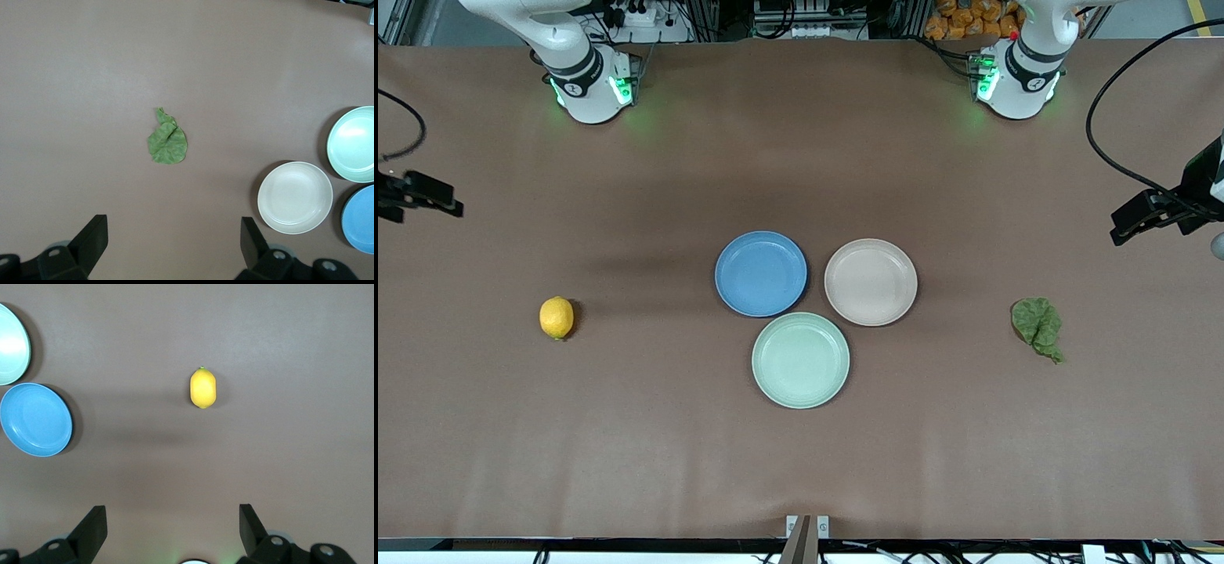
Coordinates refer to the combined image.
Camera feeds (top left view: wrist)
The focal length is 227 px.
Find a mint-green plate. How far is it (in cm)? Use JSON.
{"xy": [353, 144], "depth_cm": 58.9}
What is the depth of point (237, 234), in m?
0.626
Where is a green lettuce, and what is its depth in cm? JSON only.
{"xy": [167, 143], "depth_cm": 58.8}
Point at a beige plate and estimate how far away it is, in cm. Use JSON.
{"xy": [295, 197], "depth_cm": 60.8}
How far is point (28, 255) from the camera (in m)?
0.627
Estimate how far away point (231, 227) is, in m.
0.624
